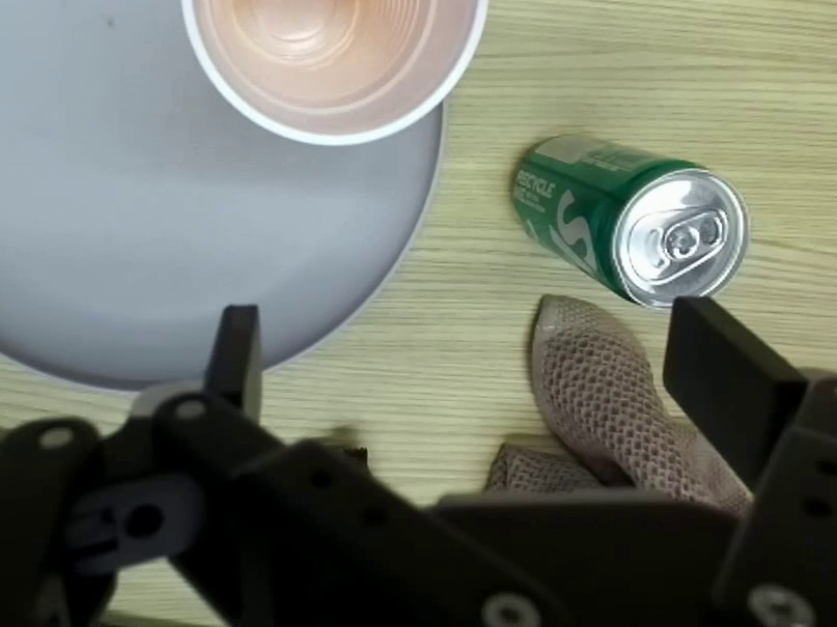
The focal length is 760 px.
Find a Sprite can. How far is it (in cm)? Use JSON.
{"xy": [631, 210], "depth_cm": 27.2}
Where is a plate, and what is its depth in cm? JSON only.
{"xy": [87, 208], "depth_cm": 35.0}
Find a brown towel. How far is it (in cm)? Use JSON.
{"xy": [598, 402], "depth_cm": 37.4}
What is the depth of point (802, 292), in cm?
40.9
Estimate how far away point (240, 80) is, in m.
0.244
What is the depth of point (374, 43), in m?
0.286
